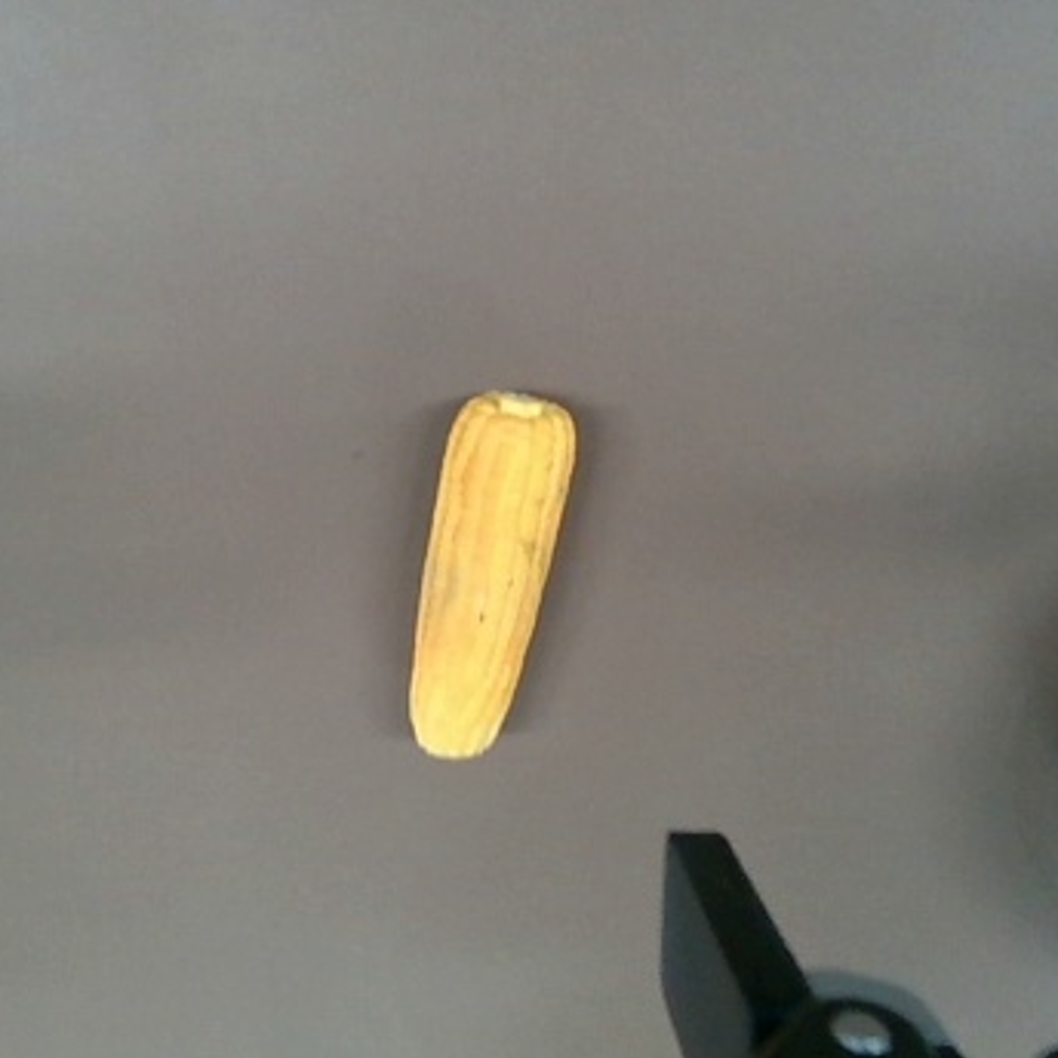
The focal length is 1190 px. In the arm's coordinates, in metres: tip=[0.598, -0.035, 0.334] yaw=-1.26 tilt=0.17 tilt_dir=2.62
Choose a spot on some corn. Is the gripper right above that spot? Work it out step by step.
Corn: at (509, 450)
Where the gripper would land: (475, 381)
Offset right in the picture ≈ 0.015 m
Offset up in the picture ≈ -0.018 m
Picture right, in the arm's axes = (cos(yaw), sin(yaw)) = (cos(-1.26), sin(-1.26)) = (0.306, -0.952)
Picture up, in the arm's axes = (-sin(yaw), cos(yaw)) = (0.952, 0.306)
Move = offset right · picture right + offset up · picture up = 0.015 · (0.306, -0.952) + (-0.018) · (0.952, 0.306) = (-0.013, -0.020) m
Goal = tip + move = (0.598, -0.035) + (-0.013, -0.020) = (0.585, -0.055) m
Distance to move = √((-0.013)² + (-0.020)²) = 0.024 m
Lined up (within 0.02 m)? 0.024 ≥ 0.02, so no
